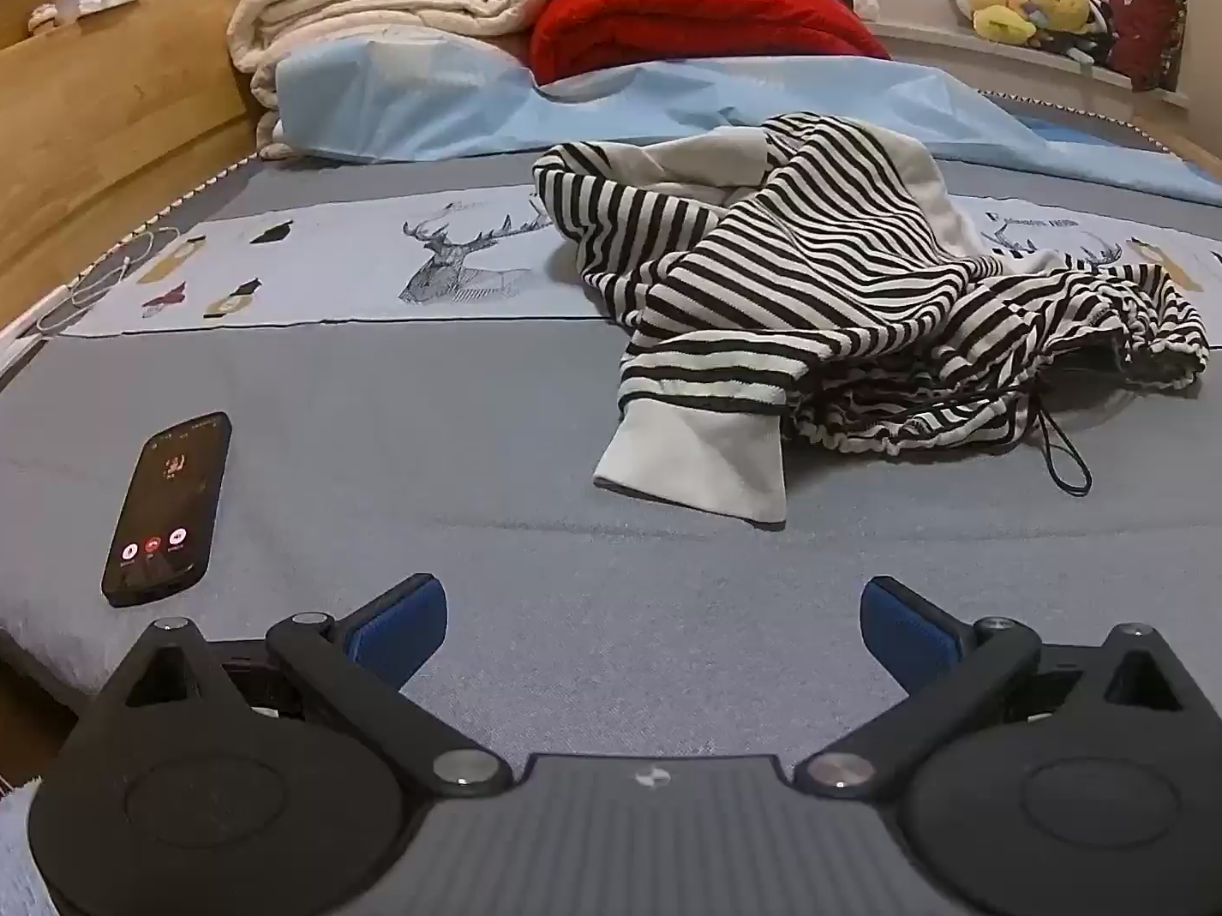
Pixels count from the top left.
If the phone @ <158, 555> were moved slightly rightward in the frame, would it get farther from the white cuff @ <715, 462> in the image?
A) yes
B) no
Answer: B
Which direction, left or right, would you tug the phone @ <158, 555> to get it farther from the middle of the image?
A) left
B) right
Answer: A
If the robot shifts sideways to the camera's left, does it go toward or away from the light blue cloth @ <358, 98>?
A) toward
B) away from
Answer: A
